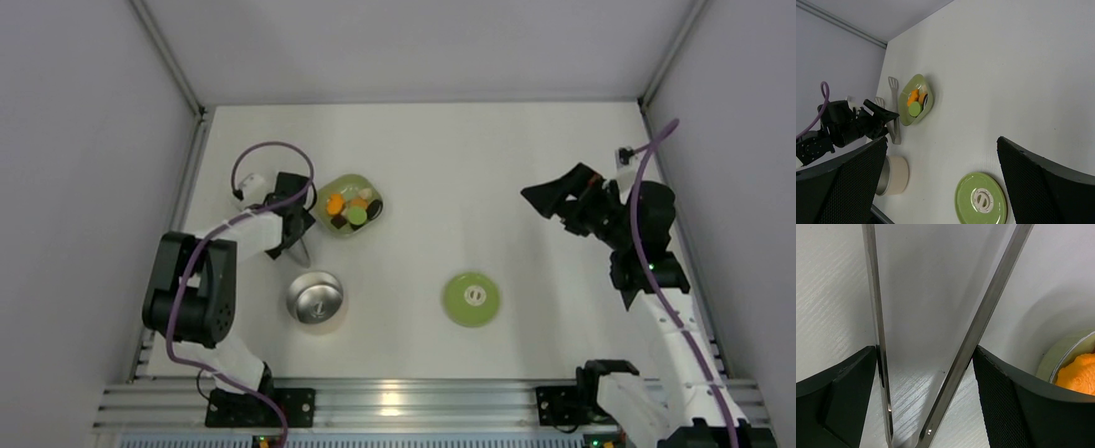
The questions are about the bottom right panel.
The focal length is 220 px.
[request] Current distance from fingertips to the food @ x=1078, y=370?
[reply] 110 millimeters.
